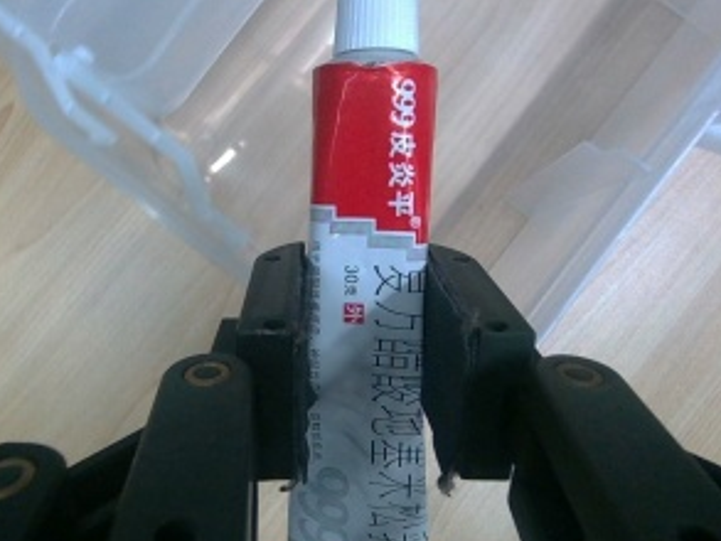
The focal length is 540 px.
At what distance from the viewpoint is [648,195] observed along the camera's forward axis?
162 millimetres

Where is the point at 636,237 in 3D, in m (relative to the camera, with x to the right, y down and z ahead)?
(0.128, -0.016, 0.262)

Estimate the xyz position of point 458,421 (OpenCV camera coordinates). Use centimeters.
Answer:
(1.5, 2.3, 8.2)

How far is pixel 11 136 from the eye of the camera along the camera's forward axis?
26.0 cm

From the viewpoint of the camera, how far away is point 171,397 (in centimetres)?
6.8

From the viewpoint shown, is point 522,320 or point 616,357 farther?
point 616,357

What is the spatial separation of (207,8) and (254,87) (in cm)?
4.7

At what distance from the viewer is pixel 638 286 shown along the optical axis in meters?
0.261

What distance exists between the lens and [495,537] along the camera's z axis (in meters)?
0.254

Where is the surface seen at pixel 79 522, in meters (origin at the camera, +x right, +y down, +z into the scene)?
(-0.034, 0.030, 0.061)

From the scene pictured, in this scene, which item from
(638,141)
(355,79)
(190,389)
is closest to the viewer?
(190,389)

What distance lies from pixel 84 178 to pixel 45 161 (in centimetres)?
2.3

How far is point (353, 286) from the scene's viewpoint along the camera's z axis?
0.096m

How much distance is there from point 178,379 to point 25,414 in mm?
238

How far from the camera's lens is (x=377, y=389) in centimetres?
9.8

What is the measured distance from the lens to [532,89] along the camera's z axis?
0.874 ft

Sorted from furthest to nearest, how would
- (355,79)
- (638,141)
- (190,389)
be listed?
1. (638,141)
2. (355,79)
3. (190,389)

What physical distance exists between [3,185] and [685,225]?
0.335m

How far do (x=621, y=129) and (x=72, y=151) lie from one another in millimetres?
269

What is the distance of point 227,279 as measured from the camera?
10.23 inches

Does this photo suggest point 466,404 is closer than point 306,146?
Yes

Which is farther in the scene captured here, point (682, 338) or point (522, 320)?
point (682, 338)

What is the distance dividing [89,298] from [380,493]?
0.213 meters
